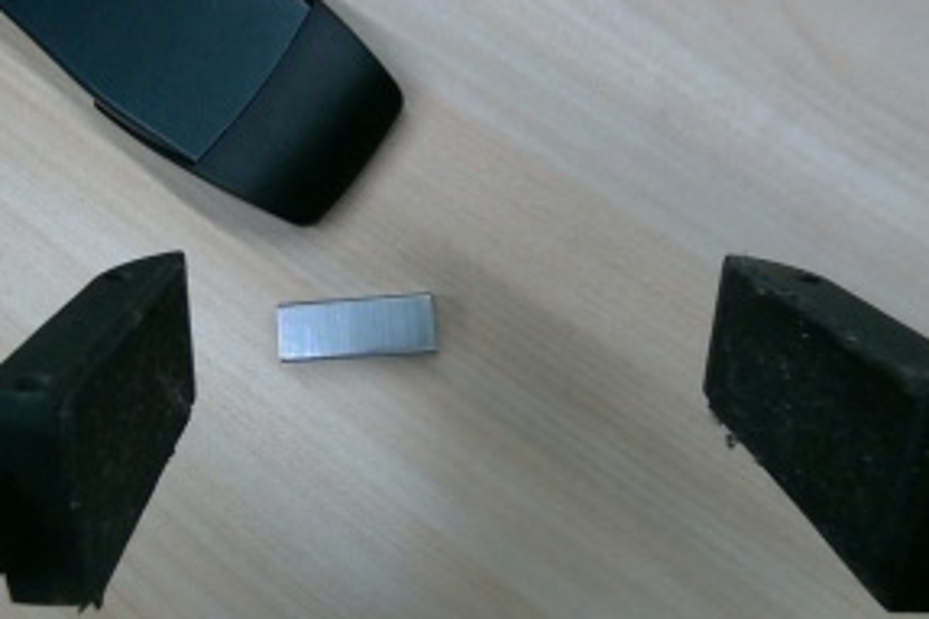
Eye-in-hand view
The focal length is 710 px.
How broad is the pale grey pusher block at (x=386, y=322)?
1.2 centimeters
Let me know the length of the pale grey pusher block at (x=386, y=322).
3.4 centimeters
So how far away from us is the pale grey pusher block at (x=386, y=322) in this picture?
14.9 centimeters
